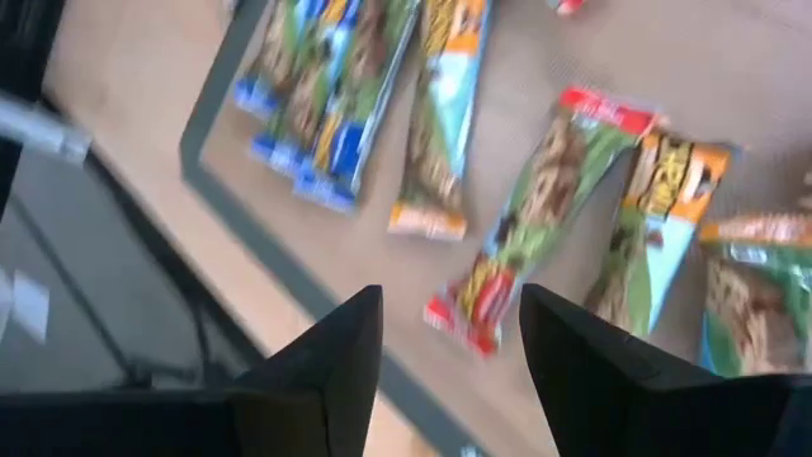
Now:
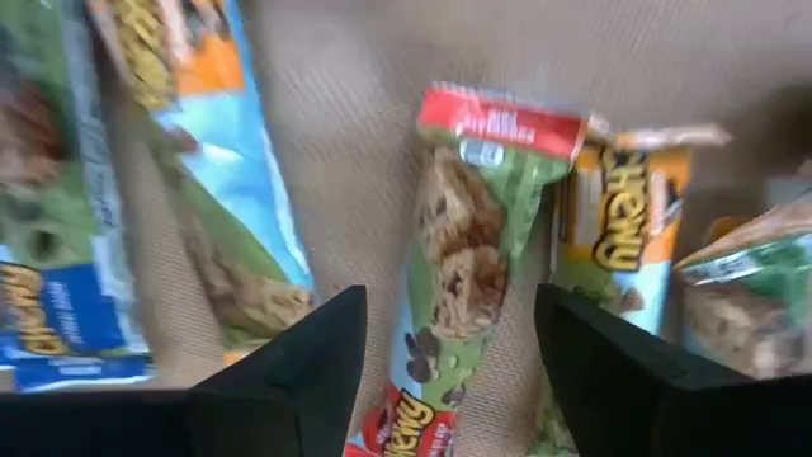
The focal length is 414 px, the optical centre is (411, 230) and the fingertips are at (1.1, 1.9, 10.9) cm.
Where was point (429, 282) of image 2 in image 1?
[526, 183]
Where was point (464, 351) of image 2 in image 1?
[532, 232]
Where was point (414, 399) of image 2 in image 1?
[489, 260]
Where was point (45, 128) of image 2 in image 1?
[380, 54]
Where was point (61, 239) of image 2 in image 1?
[358, 108]
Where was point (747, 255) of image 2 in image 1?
[766, 248]
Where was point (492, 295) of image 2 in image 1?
[561, 202]
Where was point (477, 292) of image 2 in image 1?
[552, 197]
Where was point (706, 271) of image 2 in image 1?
[726, 246]
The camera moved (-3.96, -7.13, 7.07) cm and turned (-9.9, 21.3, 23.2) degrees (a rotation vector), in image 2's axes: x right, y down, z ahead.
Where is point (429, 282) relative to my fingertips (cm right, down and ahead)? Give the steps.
Same point in image 1: (526, 183)
Lens distortion: small
Corrected for the turn = (526, 183) rotated by (9.9, -21.3, -23.2) degrees = (331, 100)
Shift in y = 100 - 282 = -182 px
Pixels from centre = 100 - 230 = -130 px
Depth = (focal length × move down - pixels from centre × move ahead) / shift = (414 × (-7.13) - (-130) × 7.07) / (-182) = (-2951.82 - (-919.1)) / (-182) = -2032.72 / (-182) = 11.2 cm
Right of the camera = (x - centre x) × depth / focal length = (429 - 411) × 11.2 / 414 = 0.5 cm
Down from the camera = (y - centre y) × depth / focal length = (282 - 230) × 11.2 / 414 = 1.4 cm
From the fingertips = (right, down, depth) - fingertips = (0.5, 1.4, 11.2) - (1.1, 1.9, 10.9) = (-0.6, -0.5, 0.3) cm
Between the fingers? yes
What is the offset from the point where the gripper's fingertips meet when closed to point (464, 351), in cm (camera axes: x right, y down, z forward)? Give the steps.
Same point in image 1: (532, 232)
Lens distortion: small
Corrected for the turn = (532, 232) rotated by (9.9, -21.3, -23.2) degrees = (356, 145)
Shift in y = 145 - 351 = -206 px
Pixels from centre = 145 - 230 = -85 px
Depth = (focal length × move down - pixels from centre × move ahead) / shift = (414 × (-7.13) - (-85) × 7.07) / (-206) = (-2951.82 - (-600.95)) / (-206) = -2350.87 / (-206) = 11.4 cm
Right of the camera = (x - centre x) × depth / focal length = (464 - 411) × 11.4 / 414 = 1.5 cm
Down from the camera = (y - centre y) × depth / focal length = (351 - 230) × 11.4 / 414 = 3.3 cm
From the fingertips = (right, down, depth) - fingertips = (1.5, 3.3, 11.4) - (1.1, 1.9, 10.9) = (0.4, 1.4, 0.5) cm
Between the fingers? maybe
